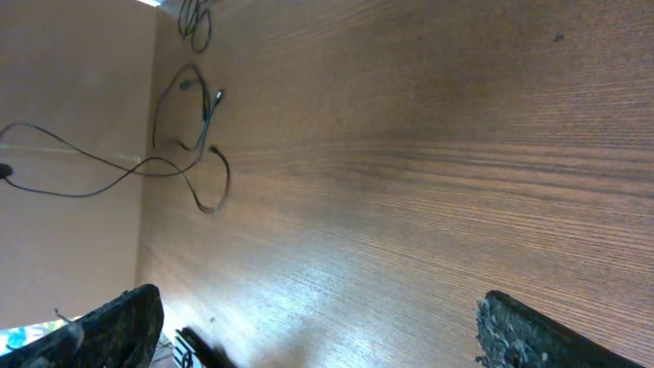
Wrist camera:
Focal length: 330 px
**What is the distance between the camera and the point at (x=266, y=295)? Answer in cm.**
45.8 centimetres

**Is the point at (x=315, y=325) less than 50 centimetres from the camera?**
yes

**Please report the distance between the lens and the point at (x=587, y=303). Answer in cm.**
21.0 centimetres

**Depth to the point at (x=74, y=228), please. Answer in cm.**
80.3 centimetres

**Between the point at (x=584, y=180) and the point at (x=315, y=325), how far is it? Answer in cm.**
30.0 centimetres

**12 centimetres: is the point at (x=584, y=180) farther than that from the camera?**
yes

